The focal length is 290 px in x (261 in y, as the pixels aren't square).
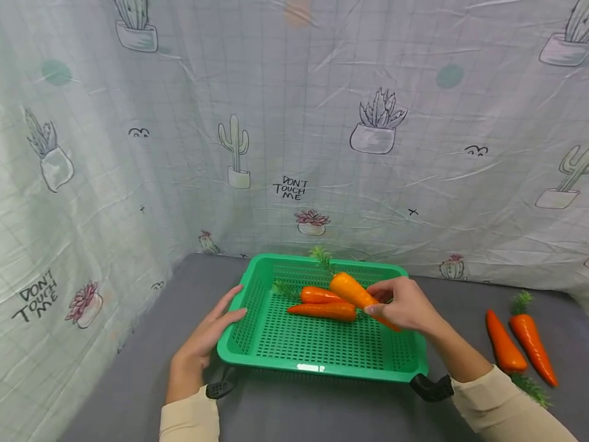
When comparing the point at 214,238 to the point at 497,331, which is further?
the point at 214,238

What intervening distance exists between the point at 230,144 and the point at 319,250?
0.285 m

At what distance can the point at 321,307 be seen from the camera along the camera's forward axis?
619 mm

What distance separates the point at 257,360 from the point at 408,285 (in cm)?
28.1

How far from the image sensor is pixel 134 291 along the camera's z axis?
0.644 m

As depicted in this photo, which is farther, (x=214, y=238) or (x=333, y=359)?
(x=214, y=238)

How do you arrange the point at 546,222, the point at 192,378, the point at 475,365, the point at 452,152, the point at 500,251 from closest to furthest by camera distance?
the point at 475,365
the point at 192,378
the point at 452,152
the point at 546,222
the point at 500,251

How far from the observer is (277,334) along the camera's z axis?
0.606 metres

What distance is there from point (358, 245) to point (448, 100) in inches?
15.04

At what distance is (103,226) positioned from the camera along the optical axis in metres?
0.544

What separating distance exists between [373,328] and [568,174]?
0.490m

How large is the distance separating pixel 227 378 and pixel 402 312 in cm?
29.7

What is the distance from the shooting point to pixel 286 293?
66.9 centimetres

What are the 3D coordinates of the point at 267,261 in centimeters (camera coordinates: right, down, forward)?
(-6.0, 10.0, 65.4)

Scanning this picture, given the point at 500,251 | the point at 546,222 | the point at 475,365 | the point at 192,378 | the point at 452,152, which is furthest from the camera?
the point at 500,251

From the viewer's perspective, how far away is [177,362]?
45.6cm

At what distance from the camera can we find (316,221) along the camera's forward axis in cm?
66.4

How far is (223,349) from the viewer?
47.4 centimetres

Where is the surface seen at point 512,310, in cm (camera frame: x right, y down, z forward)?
(49.8, 22.5, 62.5)

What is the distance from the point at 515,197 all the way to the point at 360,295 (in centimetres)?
37.3

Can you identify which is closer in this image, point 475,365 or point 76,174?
point 475,365

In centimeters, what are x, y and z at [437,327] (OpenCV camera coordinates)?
(20.4, 16.8, 39.7)

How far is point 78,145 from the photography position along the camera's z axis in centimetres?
48.7
